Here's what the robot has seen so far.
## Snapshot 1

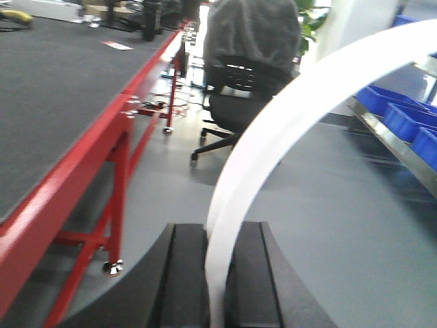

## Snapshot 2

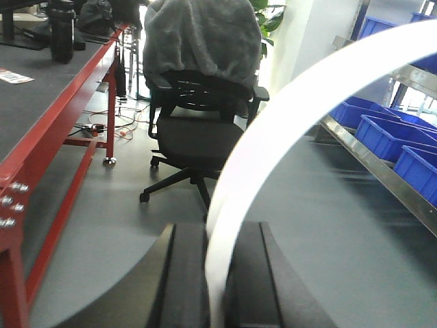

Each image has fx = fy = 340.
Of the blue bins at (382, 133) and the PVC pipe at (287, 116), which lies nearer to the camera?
Between the blue bins at (382, 133) and the PVC pipe at (287, 116), the one more in the foreground is the PVC pipe.

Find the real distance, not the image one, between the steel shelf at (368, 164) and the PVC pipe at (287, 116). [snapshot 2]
The distance from the steel shelf at (368, 164) to the PVC pipe at (287, 116) is 202.2 cm.

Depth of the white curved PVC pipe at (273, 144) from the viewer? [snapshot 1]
The camera sees the white curved PVC pipe at (273, 144) at a depth of 8.3 cm.

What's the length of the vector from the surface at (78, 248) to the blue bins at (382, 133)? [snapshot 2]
The distance separating the surface at (78, 248) and the blue bins at (382, 133) is roughly 166.3 cm.

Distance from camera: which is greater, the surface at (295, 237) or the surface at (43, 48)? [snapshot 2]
From the camera's viewpoint, the farther of the surface at (295, 237) and the surface at (43, 48) is the surface at (295, 237).

